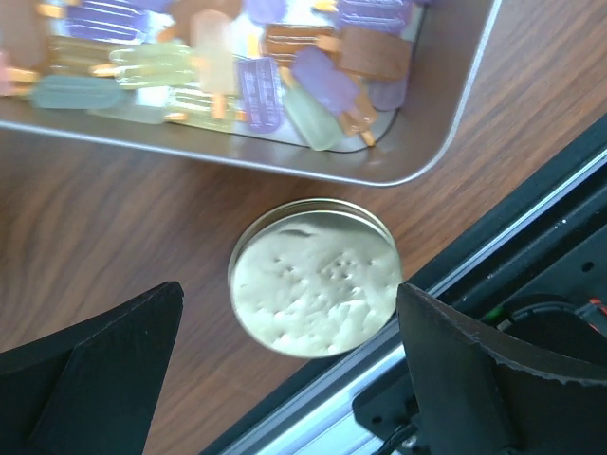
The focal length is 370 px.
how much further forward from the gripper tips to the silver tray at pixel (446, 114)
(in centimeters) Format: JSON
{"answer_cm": 2.2}

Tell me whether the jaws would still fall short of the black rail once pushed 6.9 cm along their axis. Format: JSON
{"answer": false}

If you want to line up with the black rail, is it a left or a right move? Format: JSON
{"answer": "right"}

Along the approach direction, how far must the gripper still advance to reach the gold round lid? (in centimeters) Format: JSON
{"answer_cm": 1.7}

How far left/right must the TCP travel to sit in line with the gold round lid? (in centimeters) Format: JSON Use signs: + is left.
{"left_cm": -1.0}

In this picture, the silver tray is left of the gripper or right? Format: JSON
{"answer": "right"}

